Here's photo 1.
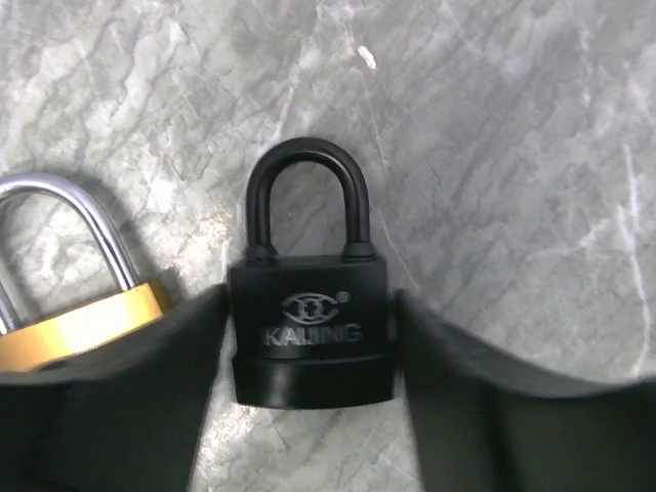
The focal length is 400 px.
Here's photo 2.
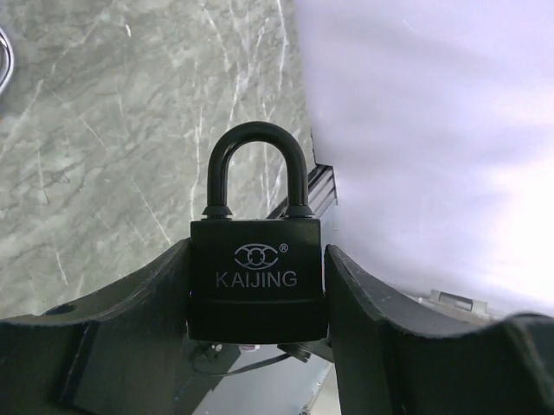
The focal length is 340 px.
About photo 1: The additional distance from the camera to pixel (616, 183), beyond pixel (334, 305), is 2.0 centimeters.
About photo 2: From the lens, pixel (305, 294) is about 12.8 centimeters away.
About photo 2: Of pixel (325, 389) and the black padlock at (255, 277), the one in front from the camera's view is the black padlock at (255, 277).
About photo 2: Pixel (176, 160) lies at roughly 34.7 centimeters from the camera.
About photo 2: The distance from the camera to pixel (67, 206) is 26.9 centimeters.
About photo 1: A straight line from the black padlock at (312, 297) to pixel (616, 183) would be 12.1 centimeters long.
